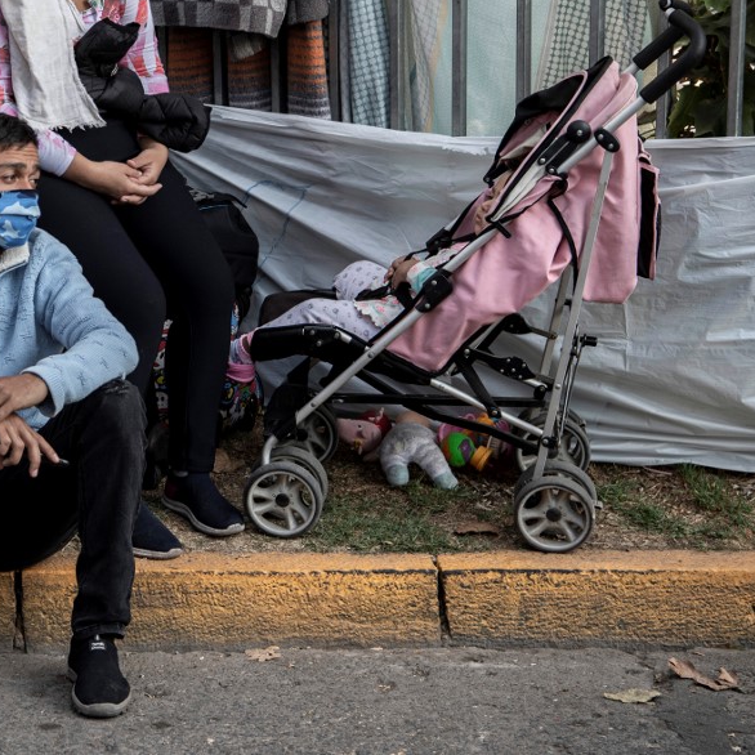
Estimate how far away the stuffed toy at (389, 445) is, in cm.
459.0
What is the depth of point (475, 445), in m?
4.59
